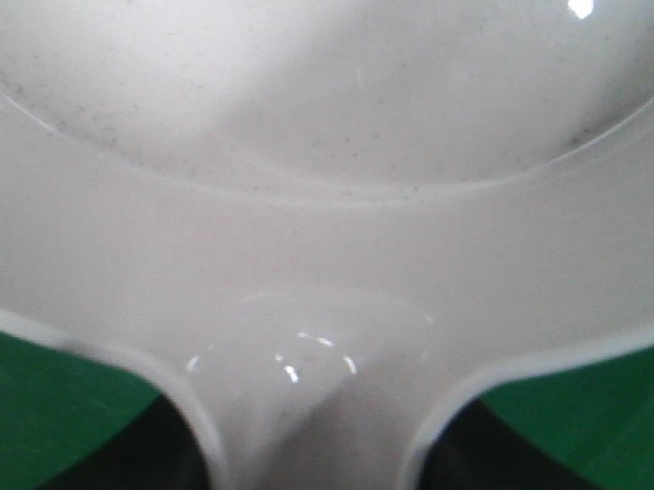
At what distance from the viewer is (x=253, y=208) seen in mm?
138

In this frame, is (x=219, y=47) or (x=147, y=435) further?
(x=219, y=47)

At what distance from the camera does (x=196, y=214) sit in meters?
0.13

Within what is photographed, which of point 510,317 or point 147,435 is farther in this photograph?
point 510,317

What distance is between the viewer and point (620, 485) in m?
0.21

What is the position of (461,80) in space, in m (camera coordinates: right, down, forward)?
(0.031, -0.038, 0.138)

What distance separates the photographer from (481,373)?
0.305 feet

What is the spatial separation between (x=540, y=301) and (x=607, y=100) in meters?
0.06

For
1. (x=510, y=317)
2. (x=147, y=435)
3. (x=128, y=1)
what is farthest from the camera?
(x=128, y=1)

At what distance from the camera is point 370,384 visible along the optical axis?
0.306 feet

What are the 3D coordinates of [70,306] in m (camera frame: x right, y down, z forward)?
(-0.043, 0.010, 0.101)

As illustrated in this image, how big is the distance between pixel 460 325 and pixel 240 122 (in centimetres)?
7.1

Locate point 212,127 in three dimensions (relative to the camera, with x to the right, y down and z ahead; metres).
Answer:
(-0.028, -0.028, 0.141)

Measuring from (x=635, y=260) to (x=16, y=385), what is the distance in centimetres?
19.0

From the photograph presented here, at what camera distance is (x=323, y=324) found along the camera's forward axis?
4.39 inches

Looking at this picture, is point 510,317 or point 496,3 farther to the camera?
point 496,3

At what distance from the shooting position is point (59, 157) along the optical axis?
13.3cm

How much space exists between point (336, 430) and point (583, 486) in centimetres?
3.3

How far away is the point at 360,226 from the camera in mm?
135

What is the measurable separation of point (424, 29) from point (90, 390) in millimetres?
154

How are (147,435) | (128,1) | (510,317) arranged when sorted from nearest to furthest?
(147,435) < (510,317) < (128,1)

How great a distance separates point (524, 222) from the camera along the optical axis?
4.97 inches
